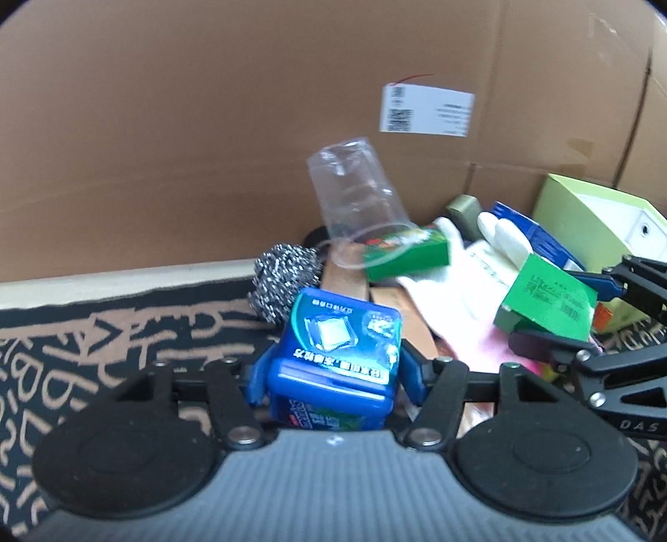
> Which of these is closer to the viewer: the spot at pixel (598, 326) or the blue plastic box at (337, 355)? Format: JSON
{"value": "blue plastic box at (337, 355)"}
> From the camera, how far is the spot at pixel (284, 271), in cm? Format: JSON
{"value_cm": 20}
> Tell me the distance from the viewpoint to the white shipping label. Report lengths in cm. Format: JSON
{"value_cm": 23}
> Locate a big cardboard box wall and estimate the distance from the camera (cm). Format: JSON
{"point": [249, 124], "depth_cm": 21}
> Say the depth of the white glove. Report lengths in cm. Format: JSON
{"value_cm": 22}
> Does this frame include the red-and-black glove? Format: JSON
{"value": false}
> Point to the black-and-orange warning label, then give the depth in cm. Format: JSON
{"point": null, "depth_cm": null}
